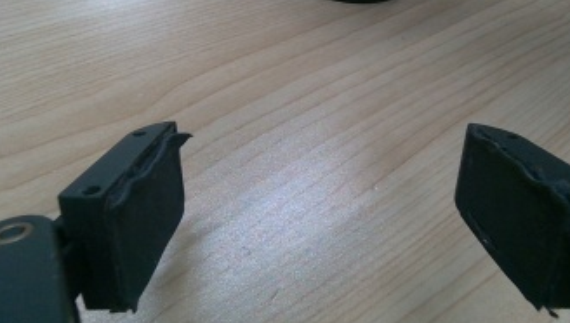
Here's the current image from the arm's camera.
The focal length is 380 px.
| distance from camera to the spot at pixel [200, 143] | 13.7 centimetres |
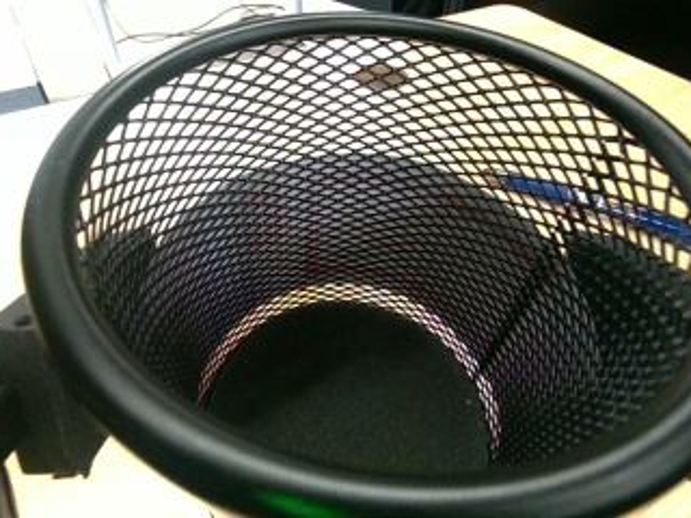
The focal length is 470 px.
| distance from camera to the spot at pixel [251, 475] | 4.5 centimetres |
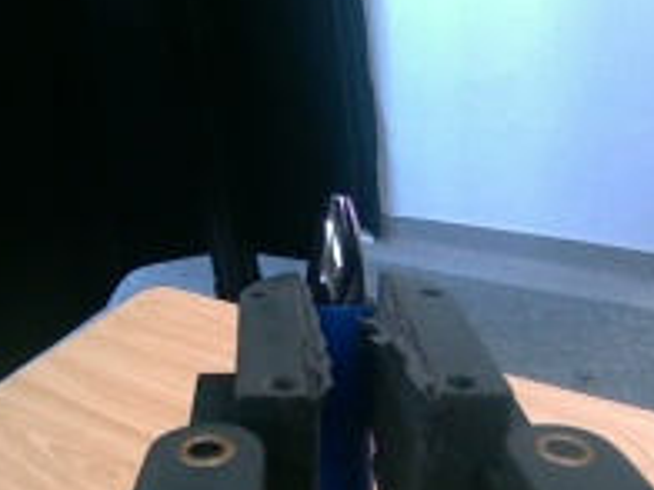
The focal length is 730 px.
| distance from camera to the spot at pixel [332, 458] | 9.4 centimetres |
